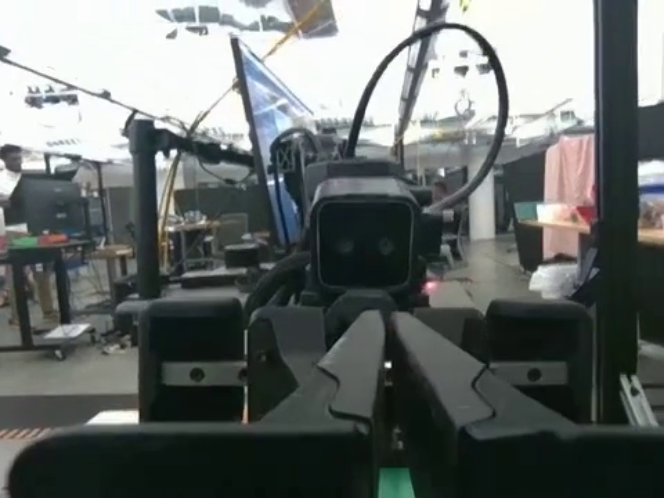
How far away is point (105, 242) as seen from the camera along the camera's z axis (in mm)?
4411

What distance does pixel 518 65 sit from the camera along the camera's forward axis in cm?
401.6

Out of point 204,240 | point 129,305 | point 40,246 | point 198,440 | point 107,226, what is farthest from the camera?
point 204,240

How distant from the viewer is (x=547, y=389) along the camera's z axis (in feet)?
0.591

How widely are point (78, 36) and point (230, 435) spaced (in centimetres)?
432.1

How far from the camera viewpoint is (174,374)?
0.590 feet

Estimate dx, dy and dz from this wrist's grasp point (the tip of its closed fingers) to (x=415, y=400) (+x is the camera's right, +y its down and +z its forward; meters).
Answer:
(0.001, 0.007, -0.031)

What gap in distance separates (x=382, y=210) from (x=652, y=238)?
2022mm

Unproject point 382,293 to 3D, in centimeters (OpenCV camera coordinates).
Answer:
(2.3, 2.0, 20.2)

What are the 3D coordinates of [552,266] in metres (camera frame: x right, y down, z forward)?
(1.695, 0.133, 3.374)

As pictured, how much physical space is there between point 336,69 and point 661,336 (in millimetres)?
3179

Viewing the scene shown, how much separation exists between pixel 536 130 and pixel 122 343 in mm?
4441

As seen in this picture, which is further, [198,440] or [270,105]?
[270,105]

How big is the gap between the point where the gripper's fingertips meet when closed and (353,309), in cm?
8.6

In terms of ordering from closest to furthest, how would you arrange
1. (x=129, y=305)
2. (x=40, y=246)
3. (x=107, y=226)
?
(x=129, y=305) → (x=40, y=246) → (x=107, y=226)

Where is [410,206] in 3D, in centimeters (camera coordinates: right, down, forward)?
(3.5, -1.9, 19.7)

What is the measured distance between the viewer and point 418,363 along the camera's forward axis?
0.077 meters

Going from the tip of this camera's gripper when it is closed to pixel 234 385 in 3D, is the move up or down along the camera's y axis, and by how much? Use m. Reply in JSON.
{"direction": "down", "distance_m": 0.035}

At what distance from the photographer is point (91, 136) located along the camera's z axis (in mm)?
4575

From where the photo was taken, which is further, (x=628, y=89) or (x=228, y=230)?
(x=228, y=230)

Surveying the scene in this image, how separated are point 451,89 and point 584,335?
4.703 meters

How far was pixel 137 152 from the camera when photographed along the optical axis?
0.982 metres

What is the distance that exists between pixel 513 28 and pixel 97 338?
443.1cm

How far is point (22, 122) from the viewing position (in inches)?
175.33

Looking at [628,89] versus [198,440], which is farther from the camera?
[628,89]

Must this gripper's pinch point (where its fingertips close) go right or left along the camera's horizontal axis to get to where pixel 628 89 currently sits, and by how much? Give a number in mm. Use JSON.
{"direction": "right", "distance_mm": 321}

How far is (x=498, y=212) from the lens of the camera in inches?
196.99
